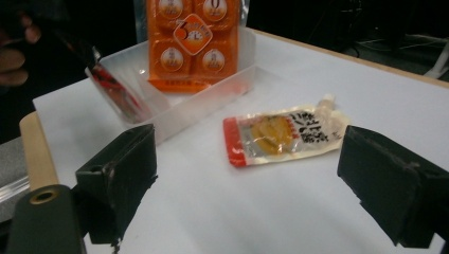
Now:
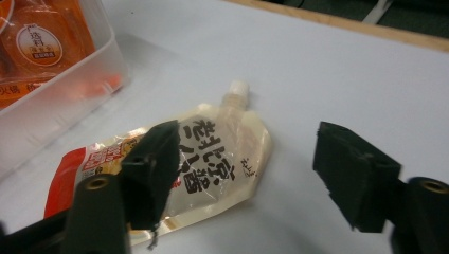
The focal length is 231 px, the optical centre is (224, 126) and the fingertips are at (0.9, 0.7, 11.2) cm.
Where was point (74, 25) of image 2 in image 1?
[233, 53]
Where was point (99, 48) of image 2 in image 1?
[247, 67]
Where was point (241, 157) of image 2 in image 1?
[332, 131]
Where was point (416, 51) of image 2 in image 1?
out of view
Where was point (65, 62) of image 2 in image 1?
[222, 71]
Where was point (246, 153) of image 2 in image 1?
[335, 129]
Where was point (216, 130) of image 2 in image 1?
[315, 117]
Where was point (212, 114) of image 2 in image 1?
[311, 110]
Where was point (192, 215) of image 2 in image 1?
[304, 153]
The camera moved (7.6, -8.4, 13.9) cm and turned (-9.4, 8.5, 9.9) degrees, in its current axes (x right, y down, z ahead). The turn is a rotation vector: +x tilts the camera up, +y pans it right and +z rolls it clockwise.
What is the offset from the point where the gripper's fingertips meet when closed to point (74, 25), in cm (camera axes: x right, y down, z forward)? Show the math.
Match in image 1: (233, 53)
Lens distortion: small
With the camera's turn undone = (233, 53) rotated by (9.4, -8.5, -9.9) degrees = (181, 10)
Parallax in x = 181 - 74 = 107 px
Pixels from centre = 181 - 224 = -43 px
Depth = (focal length * move right - pixels from centre * move ahead) / parallax = (231 * 7.6 - (-43) * 13.9) / 107 = (1755.6 - (-597.7)) / 107 = 2353.3 / 107 = 22.0 cm
Right of the camera = (x - centre x) * depth / focal length = (74 - 224) * 22.0 / 231 = -14.3 cm
Down from the camera = (y - centre y) * depth / focal length = (25 - 126) * 22.0 / 231 = -9.6 cm
Offset = (right, down, depth) - fingertips = (-14.3, -9.6, 22.0) - (0.9, 0.7, 11.2) = (-15.2, -10.3, 10.8) cm
If I closed now, would that point be between the fingertips? no
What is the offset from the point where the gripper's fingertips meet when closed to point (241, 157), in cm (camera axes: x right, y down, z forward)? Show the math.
Match in image 1: (332, 131)
Lens distortion: small
With the camera's turn undone = (332, 131) rotated by (9.4, -8.5, -9.9) degrees = (290, 79)
Parallax in y = 79 - 157 = -78 px
Pixels from centre = 79 - 126 = -47 px
Depth = (focal length * move down - pixels from centre * move ahead) / parallax = (231 * (-8.4) - (-47) * 13.9) / (-78) = (-1940.4 - (-653.3)) / (-78) = -1287.1 / (-78) = 16.5 cm
Right of the camera = (x - centre x) * depth / focal length = (241 - 224) * 16.5 / 231 = 1.2 cm
Down from the camera = (y - centre y) * depth / focal length = (157 - 126) * 16.5 / 231 = 2.2 cm
Offset = (right, down, depth) - fingertips = (1.2, 2.2, 16.5) - (0.9, 0.7, 11.2) = (0.3, 1.5, 5.3) cm
If I closed now, would that point be between the fingertips? no
